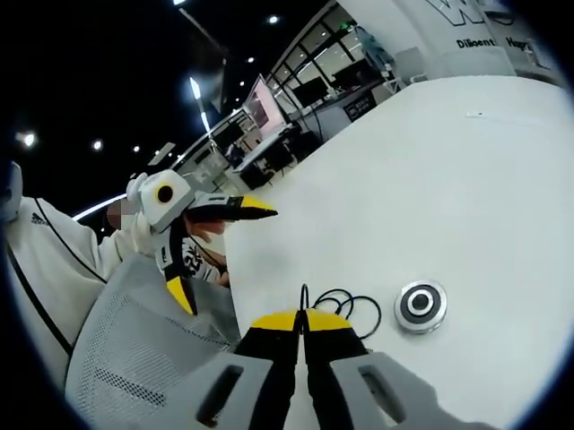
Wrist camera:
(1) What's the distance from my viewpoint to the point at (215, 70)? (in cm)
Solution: ~46.5 centimetres
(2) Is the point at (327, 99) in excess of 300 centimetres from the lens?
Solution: No
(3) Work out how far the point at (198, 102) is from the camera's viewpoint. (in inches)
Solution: ~130.0 inches
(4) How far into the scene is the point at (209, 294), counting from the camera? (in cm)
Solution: ~27.4 centimetres
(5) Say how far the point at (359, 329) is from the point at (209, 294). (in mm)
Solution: ~242 millimetres
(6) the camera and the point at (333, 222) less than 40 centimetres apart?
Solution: Yes
